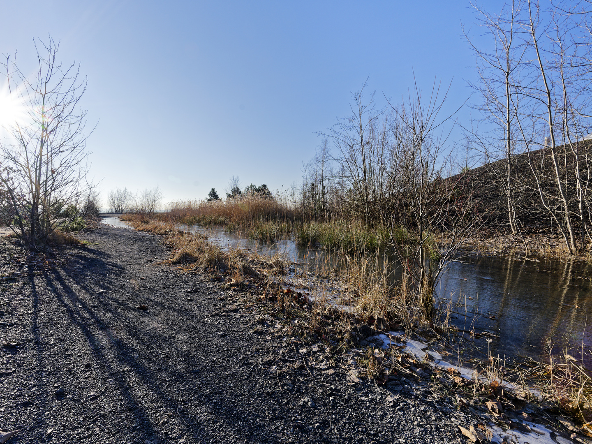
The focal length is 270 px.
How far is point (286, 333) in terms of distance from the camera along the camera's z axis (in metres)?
2.60

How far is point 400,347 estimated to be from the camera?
2.46 meters

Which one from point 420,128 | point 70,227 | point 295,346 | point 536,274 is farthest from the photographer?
point 70,227

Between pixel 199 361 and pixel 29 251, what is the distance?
16.1 feet

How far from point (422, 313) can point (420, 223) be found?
3.33ft

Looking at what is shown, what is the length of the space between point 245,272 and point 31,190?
15.0ft

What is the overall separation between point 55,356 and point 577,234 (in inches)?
519

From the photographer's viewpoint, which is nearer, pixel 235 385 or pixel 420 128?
pixel 235 385

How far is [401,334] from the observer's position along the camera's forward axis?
109 inches

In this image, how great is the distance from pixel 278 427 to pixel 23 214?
6417mm

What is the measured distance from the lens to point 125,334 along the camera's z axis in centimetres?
237

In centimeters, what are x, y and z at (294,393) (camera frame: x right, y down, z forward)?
(-1, 113, 177)

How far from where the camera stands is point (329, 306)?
316 cm

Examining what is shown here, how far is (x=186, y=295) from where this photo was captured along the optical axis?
353 cm

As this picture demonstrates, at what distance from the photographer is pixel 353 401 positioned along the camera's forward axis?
1.72 meters

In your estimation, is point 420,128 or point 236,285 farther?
point 236,285

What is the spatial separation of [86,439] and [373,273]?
129 inches

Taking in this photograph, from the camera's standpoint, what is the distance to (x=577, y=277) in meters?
5.52

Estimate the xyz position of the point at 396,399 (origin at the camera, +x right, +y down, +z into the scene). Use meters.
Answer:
(0.65, 1.15, 1.75)

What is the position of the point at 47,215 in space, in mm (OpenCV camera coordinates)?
(-5121, -124, 5335)

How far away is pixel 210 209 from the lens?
49.9 feet

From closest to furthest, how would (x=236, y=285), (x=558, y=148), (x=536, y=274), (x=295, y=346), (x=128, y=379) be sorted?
(x=128, y=379) → (x=295, y=346) → (x=236, y=285) → (x=536, y=274) → (x=558, y=148)

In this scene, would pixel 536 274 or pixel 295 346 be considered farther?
pixel 536 274
